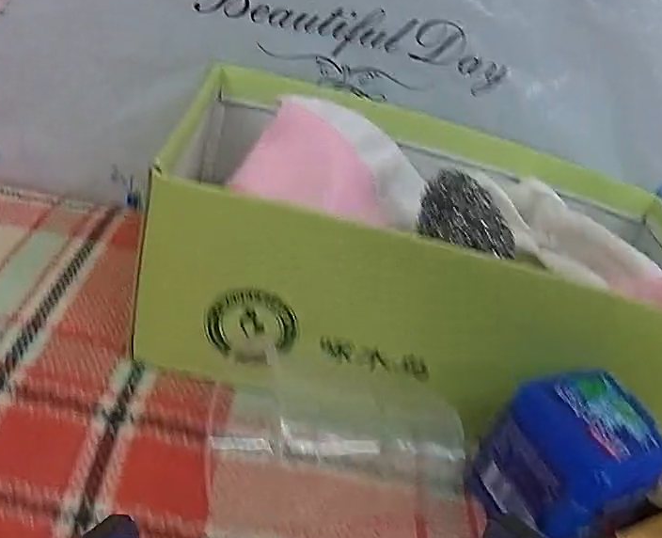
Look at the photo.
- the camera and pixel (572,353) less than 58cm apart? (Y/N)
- Y
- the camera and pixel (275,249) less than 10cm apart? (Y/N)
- N
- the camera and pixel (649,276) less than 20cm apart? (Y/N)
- N
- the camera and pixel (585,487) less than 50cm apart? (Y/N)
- Y
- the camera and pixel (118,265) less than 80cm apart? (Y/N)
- Y
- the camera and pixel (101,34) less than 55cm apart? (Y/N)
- Y
